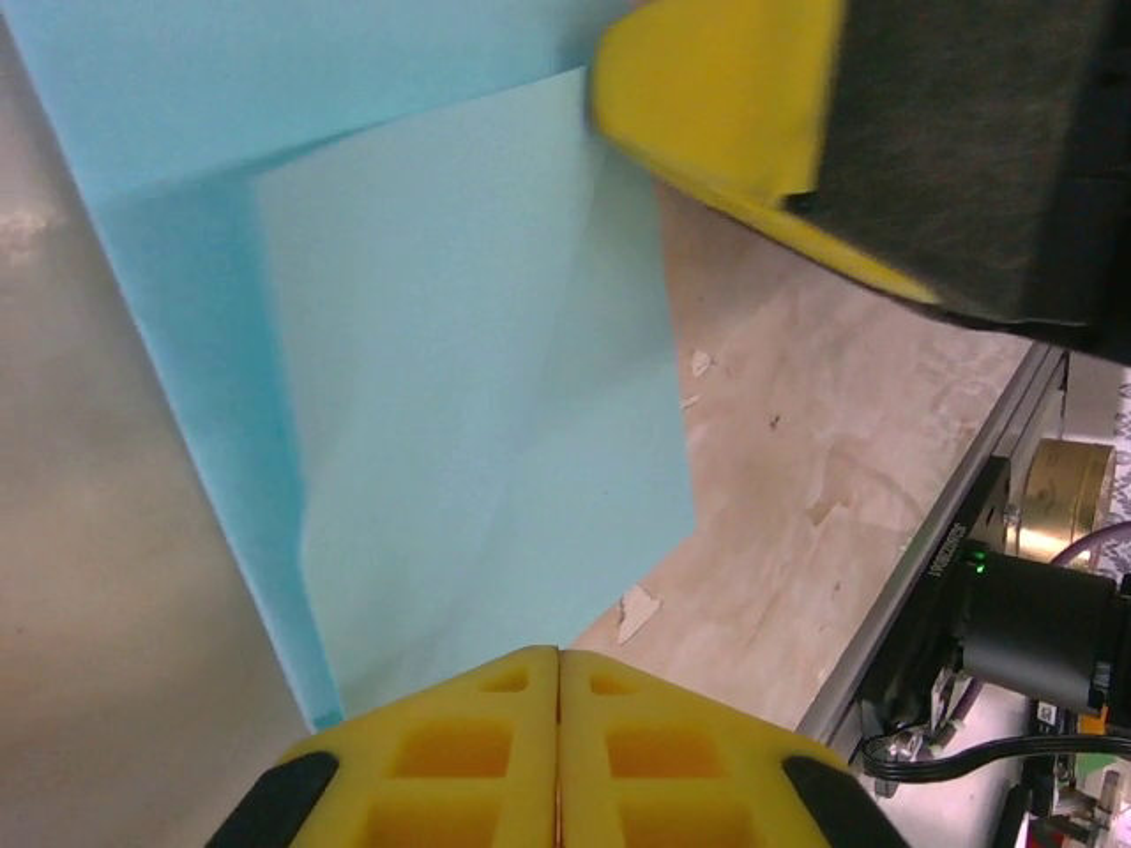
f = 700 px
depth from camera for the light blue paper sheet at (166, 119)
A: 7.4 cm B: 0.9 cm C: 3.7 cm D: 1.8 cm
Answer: A
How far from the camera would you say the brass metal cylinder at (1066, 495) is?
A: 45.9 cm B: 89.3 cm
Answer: A
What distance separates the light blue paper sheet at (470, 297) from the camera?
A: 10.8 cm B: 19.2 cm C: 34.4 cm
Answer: A
